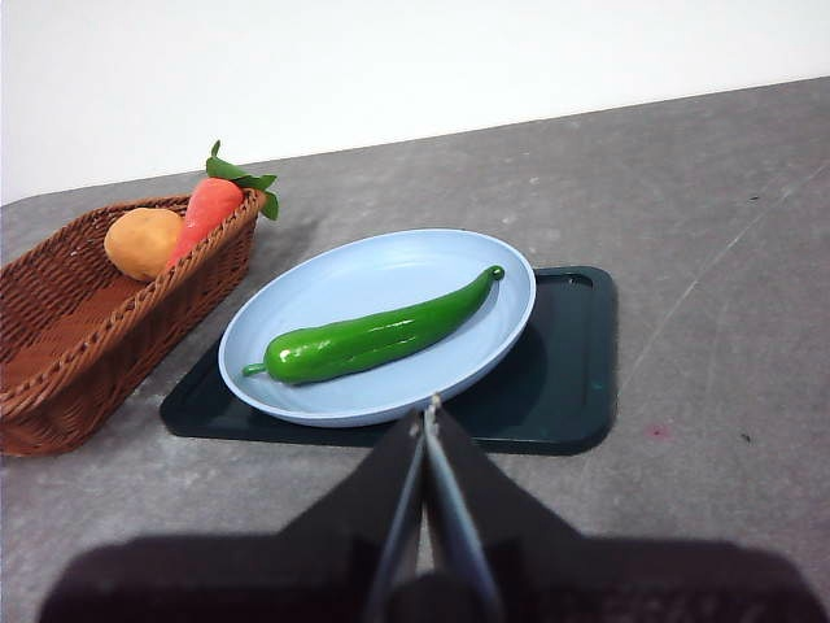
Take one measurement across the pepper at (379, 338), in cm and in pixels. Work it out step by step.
Actual span ≈ 3.0 cm
Edges: (371, 314), (387, 362)
Span in the image = √((387 − 371)² + (362 − 314)²) = 51 px
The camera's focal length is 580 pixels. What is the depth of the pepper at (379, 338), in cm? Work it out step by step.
Distance = focal length × actual span ÷ span in the image = 580 × 3.0 ÷ 51 = 34.1 cm
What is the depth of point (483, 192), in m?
0.560
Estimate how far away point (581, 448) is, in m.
0.273
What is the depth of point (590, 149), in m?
0.592
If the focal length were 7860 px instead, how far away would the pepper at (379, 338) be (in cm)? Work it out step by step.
Distance = focal length × actual span ÷ span in the image = 7860 × 3.0 ÷ 51 = 462.4 cm
